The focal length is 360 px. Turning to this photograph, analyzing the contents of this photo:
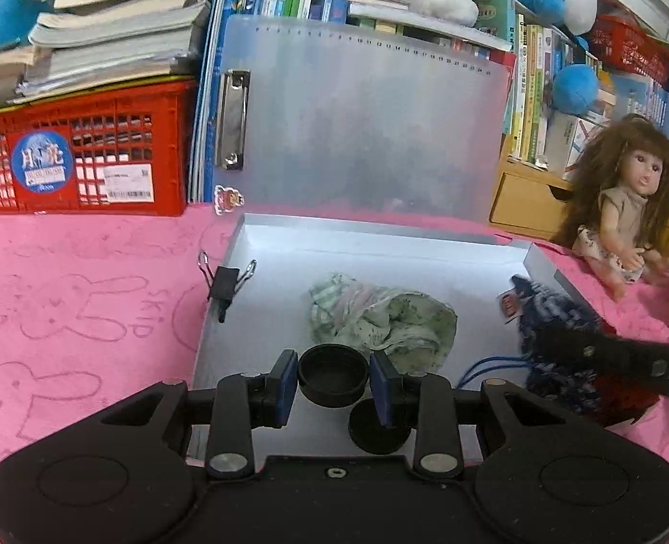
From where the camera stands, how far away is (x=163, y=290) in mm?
254

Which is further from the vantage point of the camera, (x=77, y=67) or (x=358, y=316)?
(x=77, y=67)

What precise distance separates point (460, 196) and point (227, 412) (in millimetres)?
392

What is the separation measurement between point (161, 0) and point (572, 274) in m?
0.547

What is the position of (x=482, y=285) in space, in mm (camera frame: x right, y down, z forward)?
(137, 13, 312)

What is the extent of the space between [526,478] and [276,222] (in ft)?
0.937

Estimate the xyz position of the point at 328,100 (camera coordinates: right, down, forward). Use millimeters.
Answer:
(-6, -175, 337)

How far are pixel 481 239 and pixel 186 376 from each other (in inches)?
11.76

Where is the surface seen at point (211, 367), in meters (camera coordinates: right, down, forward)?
(-0.069, 0.053, 0.187)

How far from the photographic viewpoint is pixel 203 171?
1.226 ft

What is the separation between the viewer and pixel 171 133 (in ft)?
1.029

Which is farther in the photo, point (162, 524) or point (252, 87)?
point (252, 87)

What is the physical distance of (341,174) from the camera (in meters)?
0.377

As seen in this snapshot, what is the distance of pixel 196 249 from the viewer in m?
0.308

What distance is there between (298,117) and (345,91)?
5.6 cm

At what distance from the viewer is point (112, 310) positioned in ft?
0.736

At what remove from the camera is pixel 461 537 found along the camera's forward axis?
0.133 ft

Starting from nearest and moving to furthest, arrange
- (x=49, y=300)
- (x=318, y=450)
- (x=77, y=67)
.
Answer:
(x=318, y=450) → (x=49, y=300) → (x=77, y=67)

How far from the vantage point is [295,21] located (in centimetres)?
29.1

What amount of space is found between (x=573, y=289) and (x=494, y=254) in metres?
0.093

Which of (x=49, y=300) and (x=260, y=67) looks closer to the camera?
(x=49, y=300)

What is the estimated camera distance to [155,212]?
1.169 ft

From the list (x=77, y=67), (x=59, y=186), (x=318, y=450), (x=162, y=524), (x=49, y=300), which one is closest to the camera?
(x=162, y=524)
